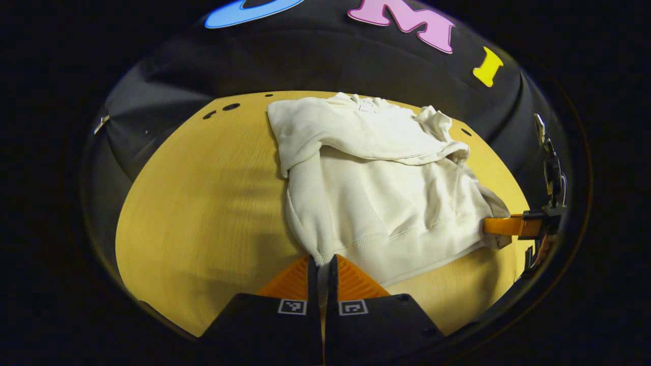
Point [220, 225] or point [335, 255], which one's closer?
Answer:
point [335, 255]
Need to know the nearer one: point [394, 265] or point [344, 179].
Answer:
point [394, 265]
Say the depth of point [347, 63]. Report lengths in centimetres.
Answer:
34
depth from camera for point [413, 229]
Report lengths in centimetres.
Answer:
15
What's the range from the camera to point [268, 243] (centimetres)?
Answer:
15
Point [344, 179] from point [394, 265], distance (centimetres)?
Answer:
12
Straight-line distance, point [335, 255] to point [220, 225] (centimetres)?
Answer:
13
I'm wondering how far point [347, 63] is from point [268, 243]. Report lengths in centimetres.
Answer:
52
